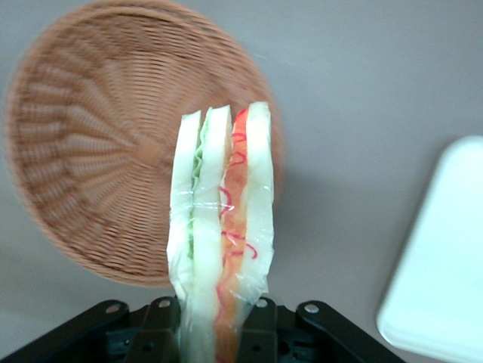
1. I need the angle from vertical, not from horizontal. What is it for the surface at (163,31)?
28 deg
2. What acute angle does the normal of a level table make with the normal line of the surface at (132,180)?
1 deg
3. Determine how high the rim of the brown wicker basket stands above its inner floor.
5 cm
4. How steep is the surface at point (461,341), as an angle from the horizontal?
1 deg
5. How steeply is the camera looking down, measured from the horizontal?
77 deg
